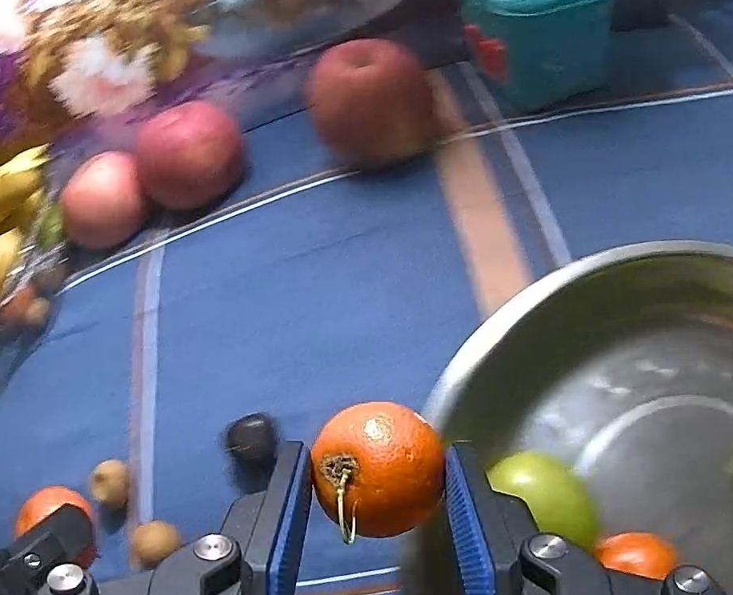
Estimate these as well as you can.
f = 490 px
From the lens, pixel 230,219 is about 12in away.
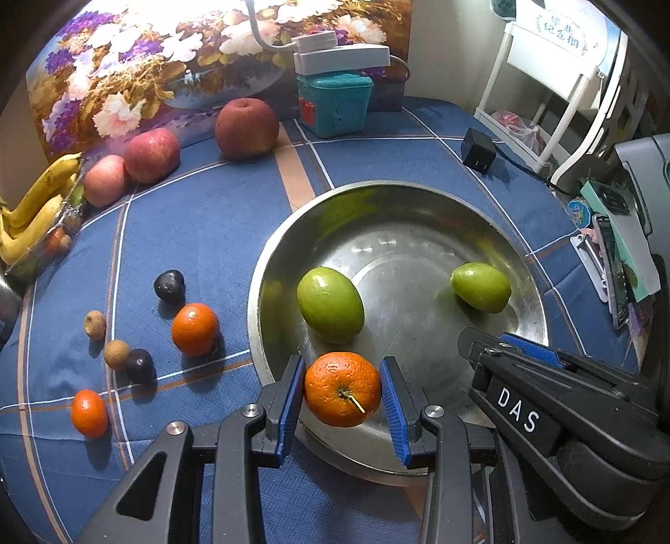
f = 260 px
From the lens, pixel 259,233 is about 8in away.
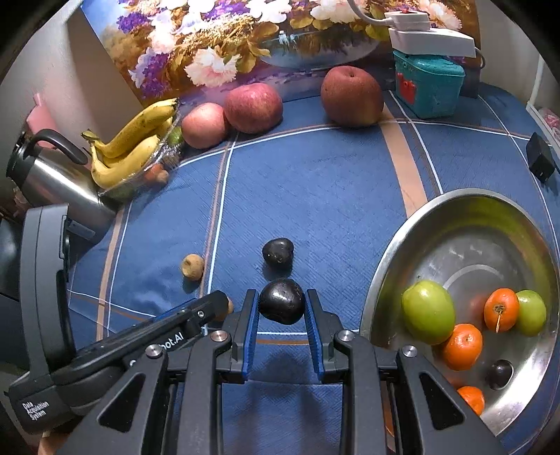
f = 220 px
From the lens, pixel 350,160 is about 8in away.
